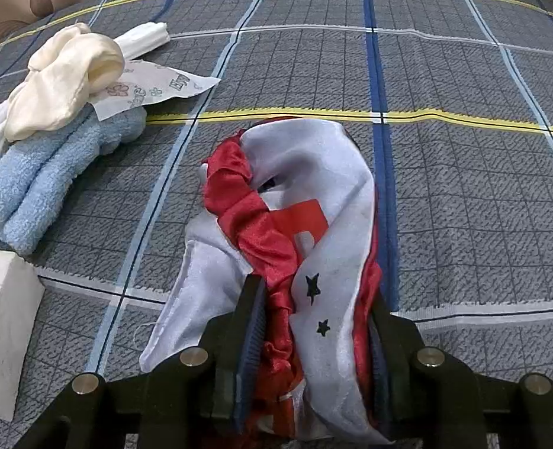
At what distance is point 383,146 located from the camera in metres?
0.169

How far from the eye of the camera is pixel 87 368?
12.2cm

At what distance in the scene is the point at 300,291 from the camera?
0.103 m

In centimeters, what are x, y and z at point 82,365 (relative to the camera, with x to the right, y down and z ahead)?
(-7.8, 5.7, 12.3)

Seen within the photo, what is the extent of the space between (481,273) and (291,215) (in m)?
0.077

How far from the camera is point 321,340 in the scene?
0.089 metres

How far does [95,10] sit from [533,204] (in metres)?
0.480

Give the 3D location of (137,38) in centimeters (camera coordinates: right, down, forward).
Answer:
(-11.4, -14.5, 24.9)

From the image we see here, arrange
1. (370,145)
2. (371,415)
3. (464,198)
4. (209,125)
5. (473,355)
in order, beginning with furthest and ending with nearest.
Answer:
1. (209,125)
2. (370,145)
3. (464,198)
4. (473,355)
5. (371,415)

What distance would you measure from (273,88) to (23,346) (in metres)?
0.192

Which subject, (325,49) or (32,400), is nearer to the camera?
(32,400)

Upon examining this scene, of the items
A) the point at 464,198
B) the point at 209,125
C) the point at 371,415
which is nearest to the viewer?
the point at 371,415

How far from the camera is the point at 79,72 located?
0.143 metres

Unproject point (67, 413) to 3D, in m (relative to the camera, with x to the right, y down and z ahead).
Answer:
(-0.045, 0.041, 0.061)

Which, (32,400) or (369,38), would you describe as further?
(369,38)

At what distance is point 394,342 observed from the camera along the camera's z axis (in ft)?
0.272

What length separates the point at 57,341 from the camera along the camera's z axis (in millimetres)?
129

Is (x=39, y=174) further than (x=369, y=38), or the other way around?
(x=369, y=38)

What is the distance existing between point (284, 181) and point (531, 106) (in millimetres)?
174

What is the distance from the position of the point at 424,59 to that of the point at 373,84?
0.173 ft

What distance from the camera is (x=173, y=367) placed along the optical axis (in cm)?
7.8

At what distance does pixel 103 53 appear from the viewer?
14.5 cm

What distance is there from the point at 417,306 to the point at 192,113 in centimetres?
16.3
